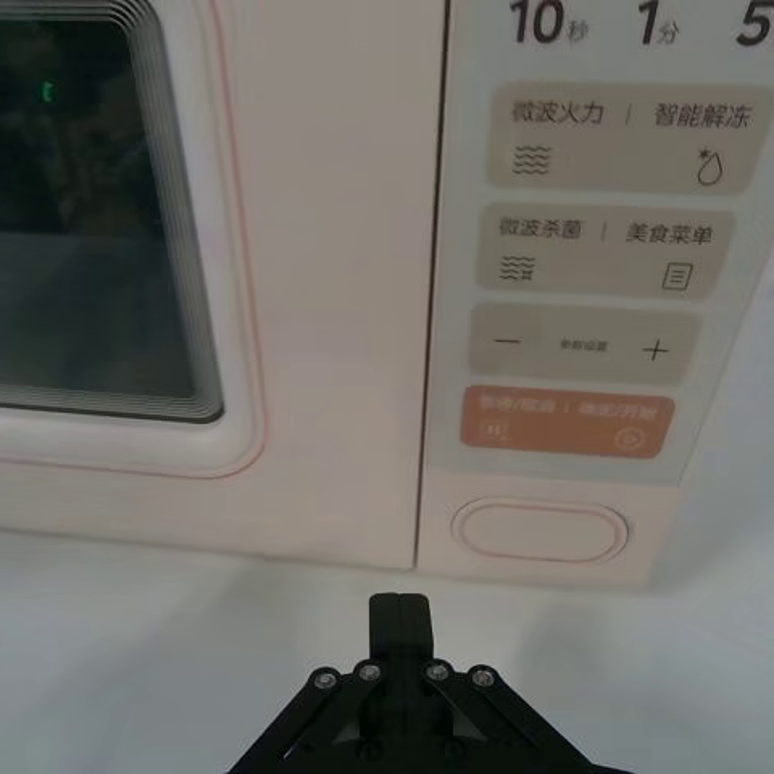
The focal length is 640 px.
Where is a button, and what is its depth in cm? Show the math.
Position in the image: (542, 529)
Opposite edges: (452, 525), (627, 537)
Apparent size = √((627 − 452)² + (537 − 525)²) = 175 px
True size ≈ 5.7 cm
Distance from the camera = focal length × true size ÷ apparent size = 640 × 5.7 ÷ 175 = 20.8 cm
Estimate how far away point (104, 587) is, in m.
0.241
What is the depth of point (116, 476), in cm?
22.2
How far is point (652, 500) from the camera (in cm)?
19.7
